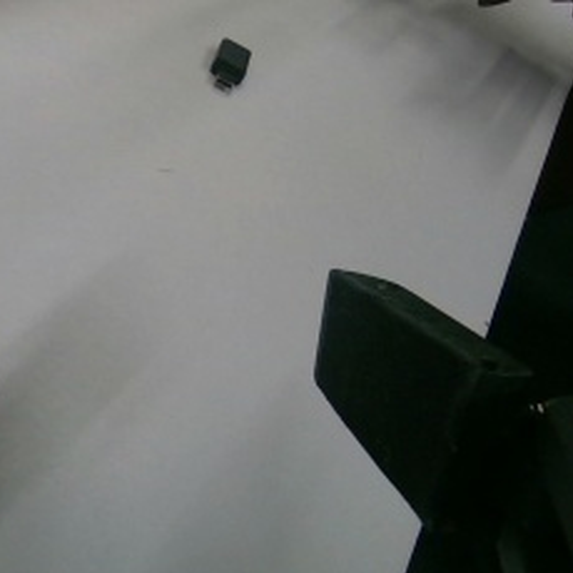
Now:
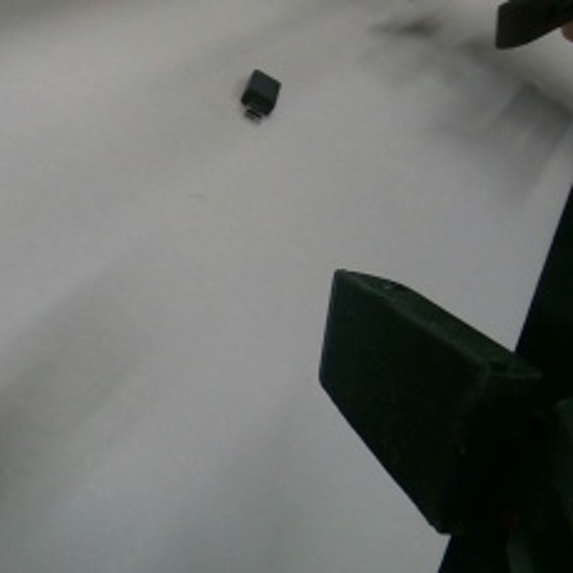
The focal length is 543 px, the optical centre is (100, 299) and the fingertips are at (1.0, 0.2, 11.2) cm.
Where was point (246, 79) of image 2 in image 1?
[215, 47]
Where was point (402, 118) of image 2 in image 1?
[380, 87]
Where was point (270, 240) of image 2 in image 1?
[247, 217]
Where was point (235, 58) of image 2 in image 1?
[204, 26]
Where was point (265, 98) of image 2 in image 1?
[235, 67]
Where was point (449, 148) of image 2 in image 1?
[430, 118]
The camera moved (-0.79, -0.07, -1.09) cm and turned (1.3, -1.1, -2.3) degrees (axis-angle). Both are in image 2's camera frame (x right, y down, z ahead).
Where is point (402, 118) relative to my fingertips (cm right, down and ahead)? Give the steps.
In image 1: (380, 87)
Lens distortion: small
Corrected for the turn = (380, 87) rotated by (-1.3, 1.1, 2.3) degrees = (399, 111)
Shift in y = 111 − 118 = -7 px, too small to triangulate
Depth ≈ 28.0 cm
Right of the camera ≈ 15.8 cm
Down from the camera ≈ -9.4 cm
Offset = (right, down, depth) − fingertips = (15.8, -9.4, 28.0) − (1.0, 0.2, 11.2) = (14.8, -9.6, 16.8) cm
Would the fingertips close on that exact spot? no
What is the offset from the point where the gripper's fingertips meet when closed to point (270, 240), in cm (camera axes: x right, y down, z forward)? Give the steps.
In image 1: (247, 217)
Lens distortion: small
Corrected for the turn = (247, 217) rotated by (-1.3, 1.1, 2.3) degrees = (261, 235)
Shift in x = 261 − 270 = -9 px, too small to triangulate
Depth ≈ 20.2 cm
Right of the camera = (x − centre x) × depth ÷ focal length = (270 − 100) × 20.2 ÷ 543 = 6.3 cm
Down from the camera = (y − centre y) × depth ÷ focal length = (240 − 299) × 20.2 ÷ 543 = -2.2 cm
Offset = (right, down, depth) − fingertips = (6.3, -2.2, 20.2) − (1.0, 0.2, 11.2) = (5.3, -2.4, 9.0) cm
Would the fingertips close on that exact spot? no
